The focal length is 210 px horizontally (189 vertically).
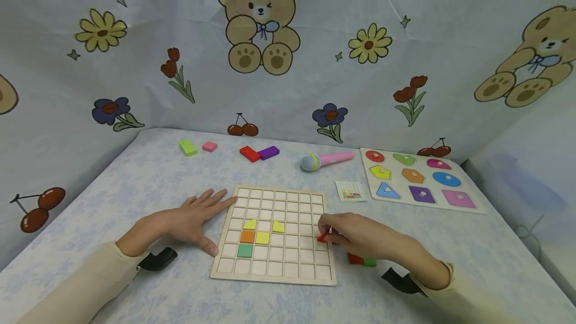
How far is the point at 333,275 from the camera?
384 mm

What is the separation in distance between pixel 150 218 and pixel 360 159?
55.0 centimetres

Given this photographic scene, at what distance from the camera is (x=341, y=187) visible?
1.810 ft

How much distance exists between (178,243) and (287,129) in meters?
0.437

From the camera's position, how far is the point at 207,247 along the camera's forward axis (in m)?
0.393

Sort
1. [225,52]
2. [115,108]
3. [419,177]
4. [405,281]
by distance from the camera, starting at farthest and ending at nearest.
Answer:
[419,177] → [115,108] → [225,52] → [405,281]

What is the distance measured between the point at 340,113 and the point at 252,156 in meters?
0.284

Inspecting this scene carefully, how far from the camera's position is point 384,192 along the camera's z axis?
0.547m

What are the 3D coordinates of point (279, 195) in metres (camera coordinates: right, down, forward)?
(-0.015, 0.091, 0.511)

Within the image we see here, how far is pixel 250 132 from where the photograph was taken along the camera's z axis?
68.1cm

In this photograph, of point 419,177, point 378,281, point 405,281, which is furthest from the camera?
point 419,177

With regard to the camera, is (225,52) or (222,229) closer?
(222,229)

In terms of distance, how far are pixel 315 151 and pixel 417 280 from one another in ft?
1.380

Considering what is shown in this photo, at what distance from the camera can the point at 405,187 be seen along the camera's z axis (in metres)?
0.567

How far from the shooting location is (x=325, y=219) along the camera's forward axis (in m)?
0.382

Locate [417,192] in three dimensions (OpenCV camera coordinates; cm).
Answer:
(34.7, 9.0, 55.6)

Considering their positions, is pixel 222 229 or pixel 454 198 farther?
pixel 454 198

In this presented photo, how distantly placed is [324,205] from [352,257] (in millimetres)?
135

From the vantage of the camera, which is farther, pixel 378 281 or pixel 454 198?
pixel 454 198

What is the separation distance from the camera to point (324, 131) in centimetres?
65.2

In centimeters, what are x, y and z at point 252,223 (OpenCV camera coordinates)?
(-7.0, 14.6, 44.7)

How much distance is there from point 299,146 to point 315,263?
0.378 m

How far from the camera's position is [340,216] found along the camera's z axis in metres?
0.366
